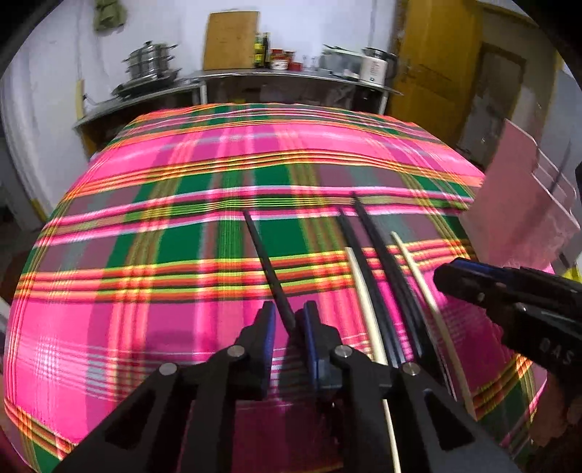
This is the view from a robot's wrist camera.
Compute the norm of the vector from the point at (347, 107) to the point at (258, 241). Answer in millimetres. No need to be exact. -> The distance separating the point at (347, 107) and the point at (258, 241) is roughly 1568 millimeters.
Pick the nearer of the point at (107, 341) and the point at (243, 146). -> Of the point at (107, 341) and the point at (243, 146), the camera is closer to the point at (107, 341).
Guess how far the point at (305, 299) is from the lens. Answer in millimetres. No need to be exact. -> The point at (305, 299) lies at roughly 134 millimeters from the camera.
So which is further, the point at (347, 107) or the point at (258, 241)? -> Between the point at (347, 107) and the point at (258, 241), the greater distance from the camera belongs to the point at (347, 107).
